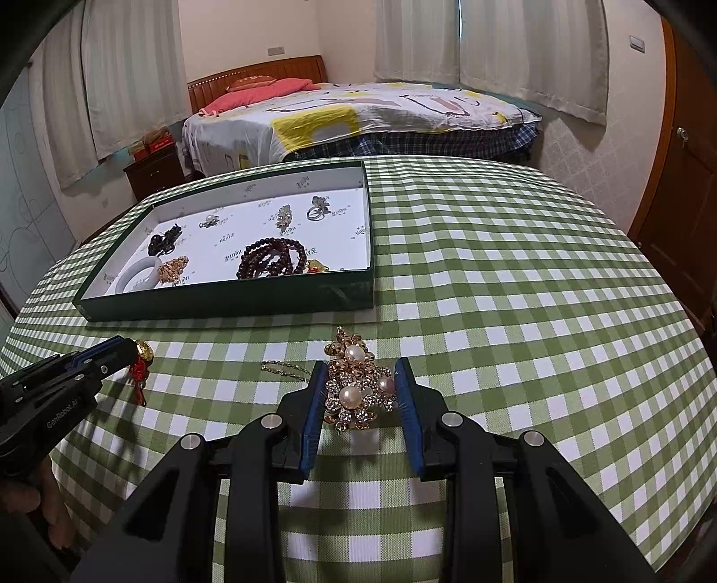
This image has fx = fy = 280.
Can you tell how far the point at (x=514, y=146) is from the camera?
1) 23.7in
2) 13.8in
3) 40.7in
3) 40.7in
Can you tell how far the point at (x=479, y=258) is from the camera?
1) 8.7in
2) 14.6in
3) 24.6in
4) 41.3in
1) 8.7in
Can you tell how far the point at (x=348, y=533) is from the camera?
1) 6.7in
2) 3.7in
2) 3.7in
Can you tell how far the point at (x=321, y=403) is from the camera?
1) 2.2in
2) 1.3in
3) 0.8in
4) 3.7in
4) 3.7in
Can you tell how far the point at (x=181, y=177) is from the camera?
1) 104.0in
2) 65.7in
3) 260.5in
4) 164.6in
2) 65.7in
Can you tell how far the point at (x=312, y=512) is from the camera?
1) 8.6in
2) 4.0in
2) 4.0in
